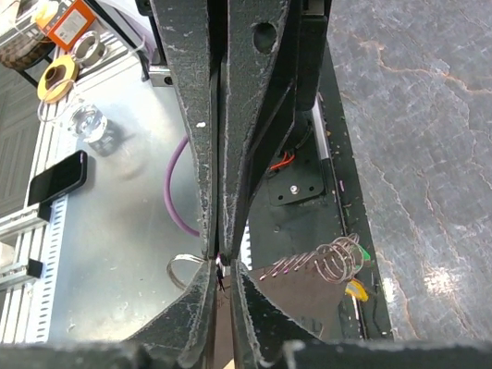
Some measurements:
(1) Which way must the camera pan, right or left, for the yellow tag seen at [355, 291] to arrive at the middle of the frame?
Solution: right
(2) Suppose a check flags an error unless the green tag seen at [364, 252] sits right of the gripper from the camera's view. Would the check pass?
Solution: yes
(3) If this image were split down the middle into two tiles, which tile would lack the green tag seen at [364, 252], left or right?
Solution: left
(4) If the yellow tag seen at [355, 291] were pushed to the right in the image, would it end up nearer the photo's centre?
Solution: no
